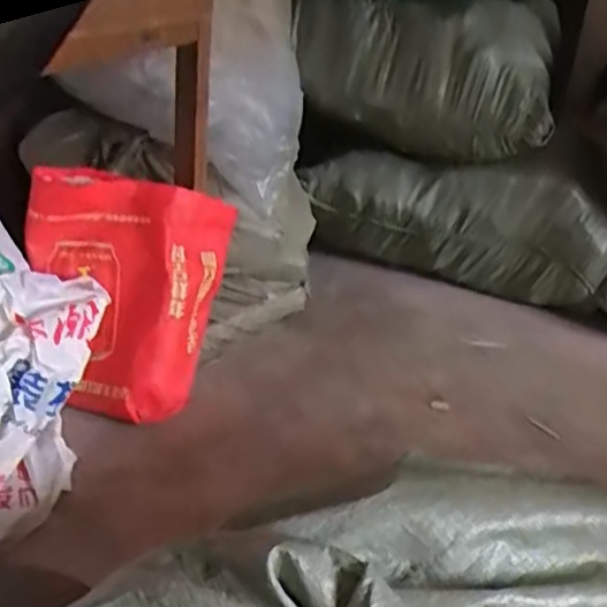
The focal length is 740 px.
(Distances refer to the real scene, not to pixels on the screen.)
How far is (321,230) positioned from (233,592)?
1130mm

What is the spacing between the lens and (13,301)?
106.7 cm

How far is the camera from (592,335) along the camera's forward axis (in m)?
1.715

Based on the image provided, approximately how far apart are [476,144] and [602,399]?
59.7cm

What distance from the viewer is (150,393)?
1283 mm

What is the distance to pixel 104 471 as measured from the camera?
44.93 inches

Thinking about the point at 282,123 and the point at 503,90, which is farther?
the point at 503,90

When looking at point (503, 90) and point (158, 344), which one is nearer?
point (158, 344)

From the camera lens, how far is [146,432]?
120.3 cm

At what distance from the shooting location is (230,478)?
3.926 feet

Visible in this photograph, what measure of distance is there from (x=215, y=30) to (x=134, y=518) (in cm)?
78.0

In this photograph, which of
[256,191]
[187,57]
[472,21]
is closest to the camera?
[187,57]

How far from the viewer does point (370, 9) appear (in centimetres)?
159.4

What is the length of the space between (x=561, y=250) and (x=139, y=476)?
105.4cm

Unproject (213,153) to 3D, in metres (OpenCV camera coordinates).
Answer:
(-0.156, -0.260, 1.298)

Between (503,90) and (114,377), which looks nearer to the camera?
(114,377)

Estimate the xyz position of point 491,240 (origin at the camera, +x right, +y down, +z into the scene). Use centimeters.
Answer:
(43.1, -14.6, 169.8)

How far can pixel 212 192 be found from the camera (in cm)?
131.0

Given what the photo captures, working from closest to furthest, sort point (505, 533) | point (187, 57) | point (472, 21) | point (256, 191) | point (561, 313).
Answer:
point (505, 533) → point (187, 57) → point (256, 191) → point (472, 21) → point (561, 313)

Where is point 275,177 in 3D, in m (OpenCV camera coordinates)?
(-0.051, -0.231, 1.372)

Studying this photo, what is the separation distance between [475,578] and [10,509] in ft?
2.072

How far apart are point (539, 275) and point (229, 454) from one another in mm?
897

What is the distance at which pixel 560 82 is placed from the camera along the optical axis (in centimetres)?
225.6
